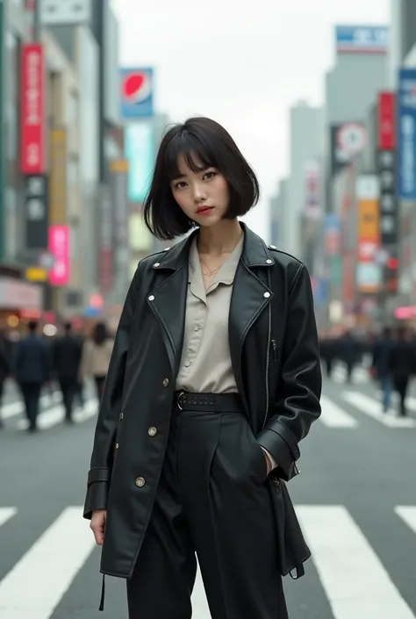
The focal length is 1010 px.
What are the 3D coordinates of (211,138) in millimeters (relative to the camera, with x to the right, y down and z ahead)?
(11, -465, 2746)

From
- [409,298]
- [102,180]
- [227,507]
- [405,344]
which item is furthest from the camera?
[102,180]

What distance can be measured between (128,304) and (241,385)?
0.46 meters

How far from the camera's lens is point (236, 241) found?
2.89 meters

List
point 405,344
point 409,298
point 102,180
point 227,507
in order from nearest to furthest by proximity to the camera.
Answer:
point 227,507, point 405,344, point 409,298, point 102,180

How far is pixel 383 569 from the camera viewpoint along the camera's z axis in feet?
19.1

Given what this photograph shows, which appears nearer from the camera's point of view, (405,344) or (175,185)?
(175,185)

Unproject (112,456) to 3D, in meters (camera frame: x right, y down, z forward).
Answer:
(-0.26, 0.40, 2.75)

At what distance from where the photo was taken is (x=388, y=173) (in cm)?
6406

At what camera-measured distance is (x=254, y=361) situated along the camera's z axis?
8.65ft

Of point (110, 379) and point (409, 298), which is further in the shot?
point (409, 298)

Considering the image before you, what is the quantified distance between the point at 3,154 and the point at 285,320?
3415 centimetres

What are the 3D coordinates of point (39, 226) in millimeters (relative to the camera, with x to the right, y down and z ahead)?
(-6867, -3353, 41062)

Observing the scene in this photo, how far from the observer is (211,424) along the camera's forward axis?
8.64ft

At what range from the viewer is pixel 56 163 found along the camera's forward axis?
44531 mm

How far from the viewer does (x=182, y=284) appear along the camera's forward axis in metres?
2.76

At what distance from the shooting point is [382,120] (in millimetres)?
63781

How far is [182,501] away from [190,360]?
372 mm

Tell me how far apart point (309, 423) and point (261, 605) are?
495 millimetres

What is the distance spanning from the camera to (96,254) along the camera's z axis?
64625 millimetres

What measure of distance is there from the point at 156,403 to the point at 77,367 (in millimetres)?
14347

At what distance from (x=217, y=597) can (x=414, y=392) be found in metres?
23.7

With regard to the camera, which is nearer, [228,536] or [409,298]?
[228,536]
